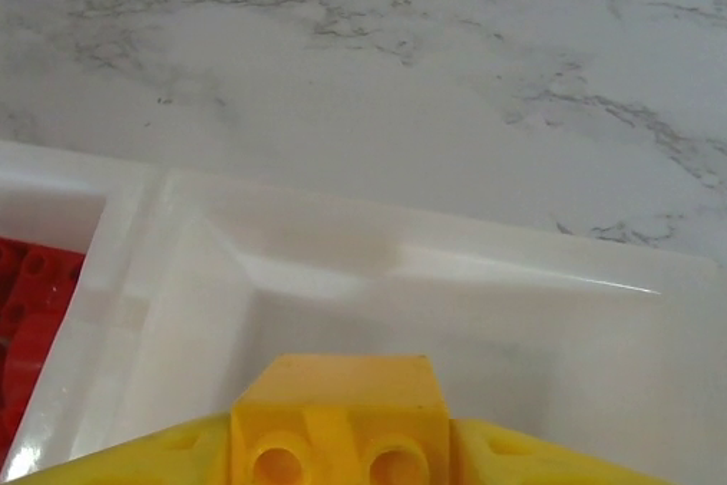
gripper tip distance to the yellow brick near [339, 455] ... 1.2 cm.
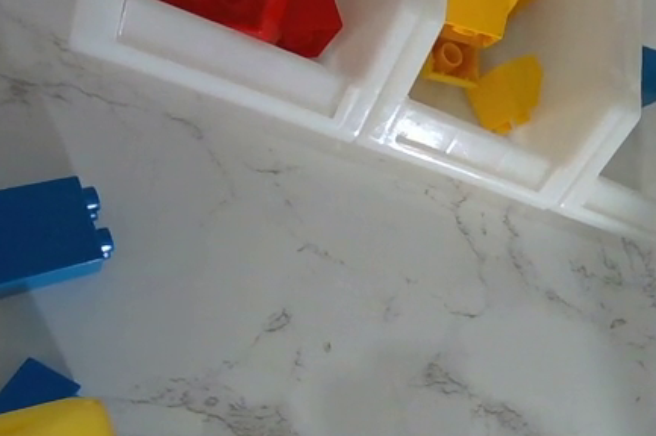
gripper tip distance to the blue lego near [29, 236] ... 16.8 cm.
